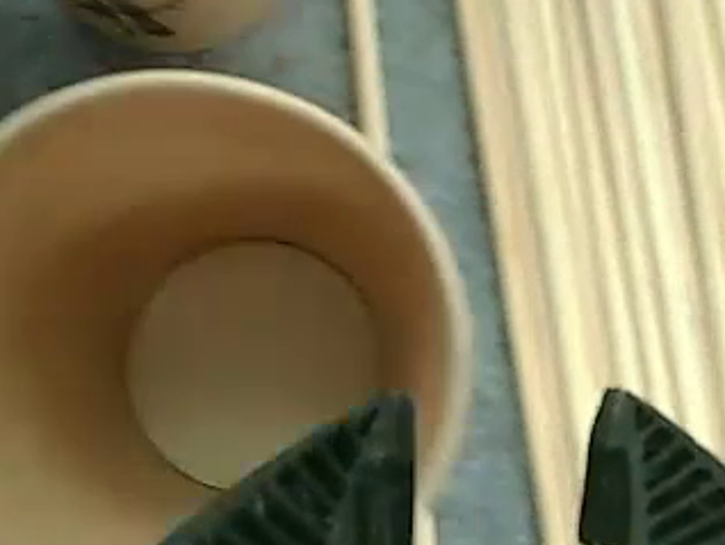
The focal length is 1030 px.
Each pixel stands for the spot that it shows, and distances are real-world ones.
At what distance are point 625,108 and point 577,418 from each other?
0.240 ft

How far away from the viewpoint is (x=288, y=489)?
11.5 centimetres

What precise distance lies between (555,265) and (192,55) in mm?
100

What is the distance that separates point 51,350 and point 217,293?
5.0 centimetres

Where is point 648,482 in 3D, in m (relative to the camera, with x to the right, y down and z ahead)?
(0.031, 0.023, 0.110)

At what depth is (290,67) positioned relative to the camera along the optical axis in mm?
248

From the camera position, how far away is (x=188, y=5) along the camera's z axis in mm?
214

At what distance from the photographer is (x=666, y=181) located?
0.232m

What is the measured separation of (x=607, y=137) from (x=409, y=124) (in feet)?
0.154

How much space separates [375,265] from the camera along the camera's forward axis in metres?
0.204

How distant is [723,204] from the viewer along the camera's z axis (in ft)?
0.756

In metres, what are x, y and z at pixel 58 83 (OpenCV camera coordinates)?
(-0.071, -0.045, 0.252)

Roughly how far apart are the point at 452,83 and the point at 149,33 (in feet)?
0.227

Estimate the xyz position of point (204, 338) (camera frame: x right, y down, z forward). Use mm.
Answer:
(-35, 15, 237)

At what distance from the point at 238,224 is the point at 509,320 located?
0.209 ft

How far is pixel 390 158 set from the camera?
0.794 ft

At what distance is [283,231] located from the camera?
0.745 feet

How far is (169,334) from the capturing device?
23.8cm
